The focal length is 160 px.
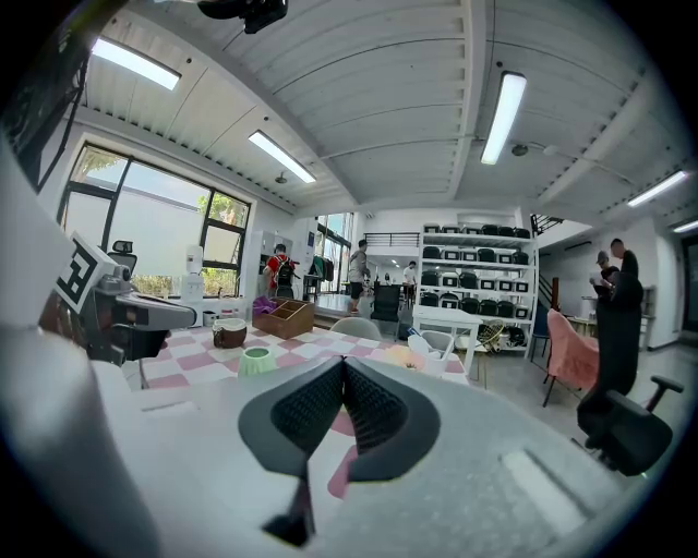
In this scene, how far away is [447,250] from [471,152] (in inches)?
59.87

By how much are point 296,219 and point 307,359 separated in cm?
458.6

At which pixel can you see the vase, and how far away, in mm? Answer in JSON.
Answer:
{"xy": [256, 361], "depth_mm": 159}

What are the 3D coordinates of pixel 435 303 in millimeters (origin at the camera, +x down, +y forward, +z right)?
(461, 2442, 1454)

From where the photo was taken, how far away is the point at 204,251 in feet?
8.764

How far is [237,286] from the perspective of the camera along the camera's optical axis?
11.122 feet

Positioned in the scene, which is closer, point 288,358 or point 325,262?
point 288,358

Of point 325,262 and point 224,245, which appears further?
point 325,262

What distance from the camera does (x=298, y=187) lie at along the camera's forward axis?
129.72 inches

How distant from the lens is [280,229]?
3.998 metres

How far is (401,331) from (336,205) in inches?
123.32

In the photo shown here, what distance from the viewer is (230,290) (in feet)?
10.718

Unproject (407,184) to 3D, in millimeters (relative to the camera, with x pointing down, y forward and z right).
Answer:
(-1728, 2811, 1181)

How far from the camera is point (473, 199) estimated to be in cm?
254.2

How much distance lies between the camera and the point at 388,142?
1.833 metres

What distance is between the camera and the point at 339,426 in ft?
0.640

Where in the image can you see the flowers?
[406,356]

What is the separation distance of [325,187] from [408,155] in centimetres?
184.2

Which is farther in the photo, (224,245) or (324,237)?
(324,237)
